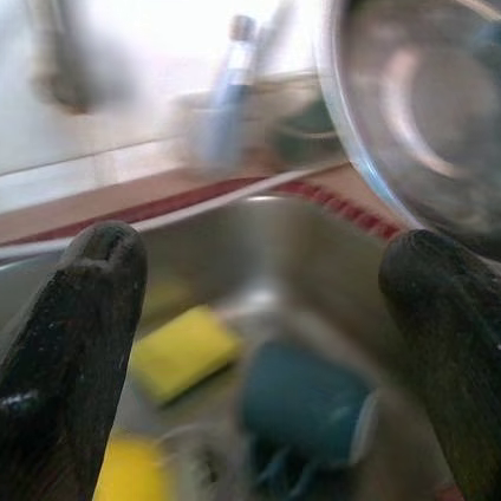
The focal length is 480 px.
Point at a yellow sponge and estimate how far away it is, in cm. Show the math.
Pixel: (186, 350)
Edge pixels: (137, 382), (225, 326)
Size in the image = sqrt((225 - 137)**2 + (382 - 326)**2) = 104 px
Physical size ~ 10.0 cm
Distance = focal length * physical size / size in the image = 480 * 10.0 / 104 = 46.2 cm
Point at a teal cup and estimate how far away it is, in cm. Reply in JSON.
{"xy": [304, 405], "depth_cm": 35.5}
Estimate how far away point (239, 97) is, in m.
0.471
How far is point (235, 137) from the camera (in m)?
0.490
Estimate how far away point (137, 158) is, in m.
0.507
